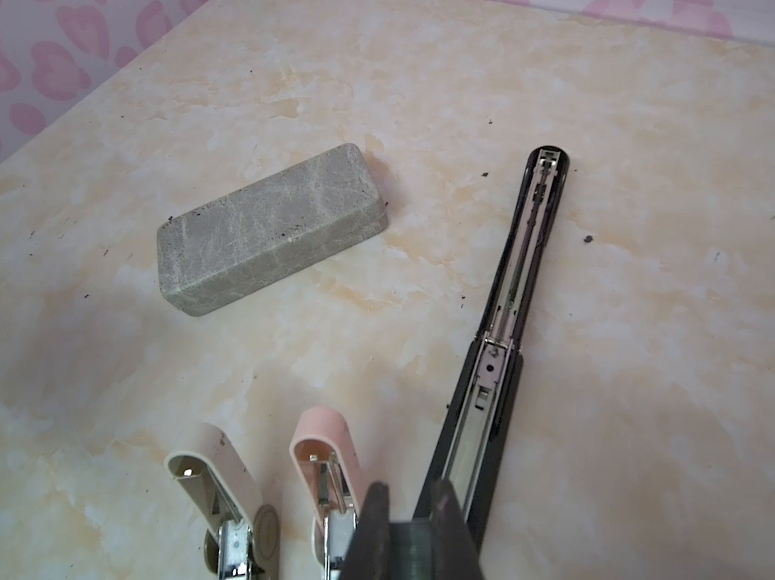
### Actual length of the grey speckled block, please. Answer in a sentence.
Based on the photo, the length of the grey speckled block is estimated at 6.2 in.

### Planning a pinch grasp on the grey speckled block: how wide is it? Answer in a sentence.
The estimated width of the grey speckled block is 2.8 in.

### What's the depth of the grey speckled block in this frame? Answer in a sentence.
The z-distance from the camera to the grey speckled block is 10.5 in.

